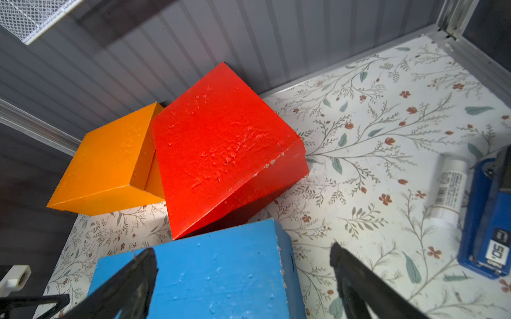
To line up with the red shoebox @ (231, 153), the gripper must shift left.
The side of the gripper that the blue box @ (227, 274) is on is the left.
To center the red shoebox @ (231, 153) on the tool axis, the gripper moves 3.0 centimetres left and 4.8 centimetres down.
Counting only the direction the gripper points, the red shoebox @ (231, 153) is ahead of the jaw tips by 22.1 centimetres.
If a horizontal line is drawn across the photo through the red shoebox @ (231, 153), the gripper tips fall below it.
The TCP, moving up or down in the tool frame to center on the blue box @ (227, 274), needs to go 13.2 centimetres down.
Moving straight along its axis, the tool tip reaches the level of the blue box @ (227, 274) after 7.4 centimetres.
